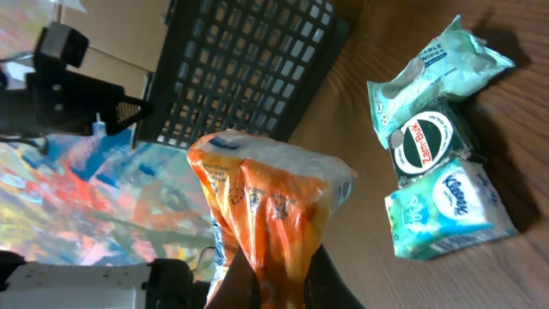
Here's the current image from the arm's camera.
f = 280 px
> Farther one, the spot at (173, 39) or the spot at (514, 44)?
the spot at (173, 39)
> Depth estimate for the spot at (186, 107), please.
about 0.49 m
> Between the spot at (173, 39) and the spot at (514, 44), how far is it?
about 0.40 m
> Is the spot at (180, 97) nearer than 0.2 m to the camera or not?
nope
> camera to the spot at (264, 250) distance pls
about 0.06 m
